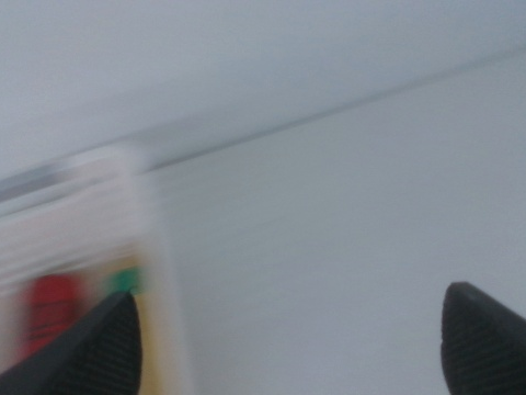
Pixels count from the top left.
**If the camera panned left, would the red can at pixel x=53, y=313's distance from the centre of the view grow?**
no

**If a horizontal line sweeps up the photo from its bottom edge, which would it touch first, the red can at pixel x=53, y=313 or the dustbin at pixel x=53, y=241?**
the red can

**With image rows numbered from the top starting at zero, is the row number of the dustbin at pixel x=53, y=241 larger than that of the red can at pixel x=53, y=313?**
no

